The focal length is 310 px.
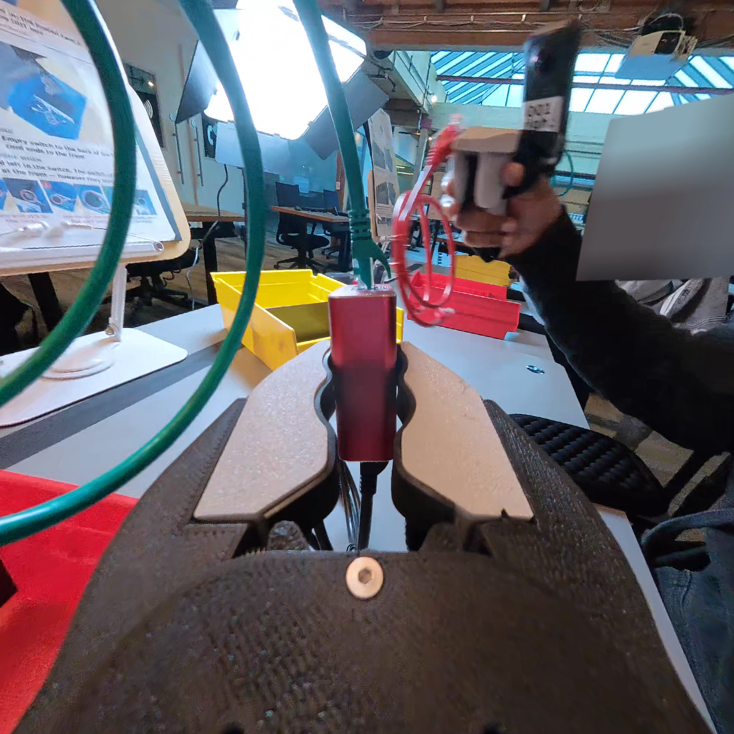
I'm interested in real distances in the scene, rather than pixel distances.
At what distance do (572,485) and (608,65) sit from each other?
258.40 inches

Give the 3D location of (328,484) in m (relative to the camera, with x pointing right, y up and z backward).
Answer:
(-0.009, -0.027, -0.072)

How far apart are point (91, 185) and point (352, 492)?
0.456 m

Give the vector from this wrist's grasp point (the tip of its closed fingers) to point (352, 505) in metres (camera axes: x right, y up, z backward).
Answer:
(-0.012, -0.121, -0.105)

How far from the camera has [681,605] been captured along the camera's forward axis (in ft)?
0.798

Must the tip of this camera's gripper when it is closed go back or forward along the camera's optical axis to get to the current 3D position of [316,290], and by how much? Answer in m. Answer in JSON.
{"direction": "forward", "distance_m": 0.527}

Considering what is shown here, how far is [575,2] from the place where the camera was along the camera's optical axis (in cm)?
342.3

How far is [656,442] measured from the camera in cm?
170.4

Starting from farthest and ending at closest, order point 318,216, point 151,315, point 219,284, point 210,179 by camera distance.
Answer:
point 210,179, point 318,216, point 151,315, point 219,284

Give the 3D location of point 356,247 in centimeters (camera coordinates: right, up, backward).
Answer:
(-0.4, 4.5, -11.5)

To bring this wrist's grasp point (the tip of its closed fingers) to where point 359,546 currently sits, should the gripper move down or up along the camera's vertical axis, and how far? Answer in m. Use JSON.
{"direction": "down", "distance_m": 0.097}

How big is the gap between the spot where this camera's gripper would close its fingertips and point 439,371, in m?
0.047

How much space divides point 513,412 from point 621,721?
482 mm

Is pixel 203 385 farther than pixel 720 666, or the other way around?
pixel 720 666

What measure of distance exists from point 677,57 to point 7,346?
18.855 ft

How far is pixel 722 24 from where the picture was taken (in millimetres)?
3094

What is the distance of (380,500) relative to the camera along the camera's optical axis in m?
0.303

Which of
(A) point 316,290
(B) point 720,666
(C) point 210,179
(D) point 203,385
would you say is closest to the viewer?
(D) point 203,385

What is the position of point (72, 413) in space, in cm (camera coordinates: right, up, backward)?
(-33.0, -5.2, -34.5)

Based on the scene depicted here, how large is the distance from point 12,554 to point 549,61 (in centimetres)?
54.5

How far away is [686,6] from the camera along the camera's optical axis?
3.112m

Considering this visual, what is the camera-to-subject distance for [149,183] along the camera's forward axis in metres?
0.420

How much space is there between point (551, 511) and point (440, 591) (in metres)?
0.031

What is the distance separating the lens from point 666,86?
4.185 metres

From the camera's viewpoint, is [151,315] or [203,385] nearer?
[203,385]

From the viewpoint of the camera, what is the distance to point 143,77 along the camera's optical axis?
3.807 meters

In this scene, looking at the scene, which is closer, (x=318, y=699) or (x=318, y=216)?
(x=318, y=699)
